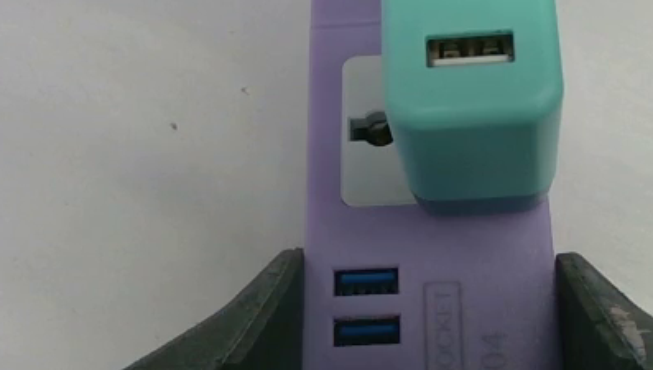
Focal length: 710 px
Operator: Is the spot at <263, 342> nearer to the point the photo was taken from than the spot at <66, 56>?
Robot: Yes
Operator: Estimate how far from the lens the spot at <482, 155> is. Answer in mm.
Robot: Around 106 mm.
Operator: depth from camera for the spot at <280, 188>
Answer in mm.
Robot: Around 184 mm.
Operator: i need the depth for the spot at <101, 232>
Answer in mm.
Robot: The spot at <101, 232> sits about 190 mm away.
Operator: Please report the distance between the lens and the spot at <561, 157>. Answer in mm.
Robot: It's roughly 173 mm from the lens.
Operator: What distance is the spot at <290, 314> from the camera at, in mm?
Robot: Close to 122 mm.
